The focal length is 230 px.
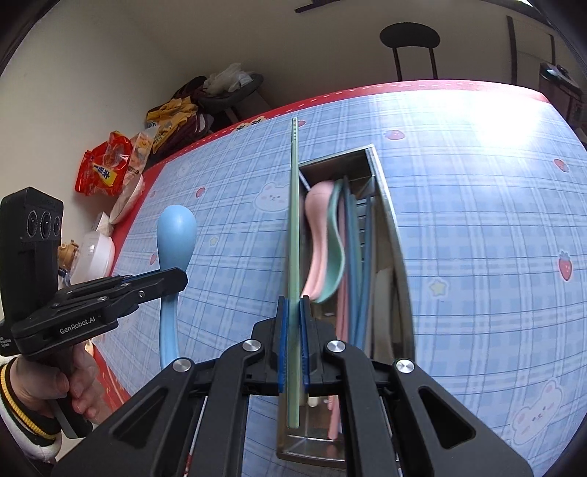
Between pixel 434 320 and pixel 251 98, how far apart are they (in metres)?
1.245

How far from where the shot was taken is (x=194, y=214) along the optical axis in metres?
0.380

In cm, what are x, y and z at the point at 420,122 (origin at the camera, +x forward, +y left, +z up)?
(25.0, -18.4, 17.3)

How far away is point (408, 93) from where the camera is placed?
0.290 metres

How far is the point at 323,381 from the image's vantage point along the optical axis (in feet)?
0.218

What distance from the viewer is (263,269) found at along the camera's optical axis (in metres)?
0.253

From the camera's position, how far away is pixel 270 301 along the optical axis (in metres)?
0.231

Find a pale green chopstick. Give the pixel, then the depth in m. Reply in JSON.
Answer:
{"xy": [294, 206], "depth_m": 0.145}

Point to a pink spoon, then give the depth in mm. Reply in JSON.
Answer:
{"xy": [317, 219], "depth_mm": 220}

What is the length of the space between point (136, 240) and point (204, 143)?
1.019ft

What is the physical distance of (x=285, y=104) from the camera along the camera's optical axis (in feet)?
3.551

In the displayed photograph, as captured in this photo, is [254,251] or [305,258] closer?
[305,258]

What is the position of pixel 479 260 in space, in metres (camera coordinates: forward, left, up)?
(0.150, -0.168, -0.015)

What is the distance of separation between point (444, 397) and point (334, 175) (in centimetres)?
24.1

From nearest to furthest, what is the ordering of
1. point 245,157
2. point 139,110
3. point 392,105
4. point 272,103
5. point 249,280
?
point 249,280, point 392,105, point 245,157, point 139,110, point 272,103

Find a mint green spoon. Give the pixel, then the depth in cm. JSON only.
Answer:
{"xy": [336, 250], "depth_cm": 20.4}

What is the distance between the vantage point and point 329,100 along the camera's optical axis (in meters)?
0.373

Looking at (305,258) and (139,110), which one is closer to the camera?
(305,258)

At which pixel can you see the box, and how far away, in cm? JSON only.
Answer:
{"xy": [385, 206], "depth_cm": 17.5}

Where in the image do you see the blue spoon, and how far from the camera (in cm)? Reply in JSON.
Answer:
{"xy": [176, 235], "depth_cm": 16.4}

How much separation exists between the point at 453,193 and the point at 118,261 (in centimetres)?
71.4

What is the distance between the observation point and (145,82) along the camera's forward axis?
0.758m
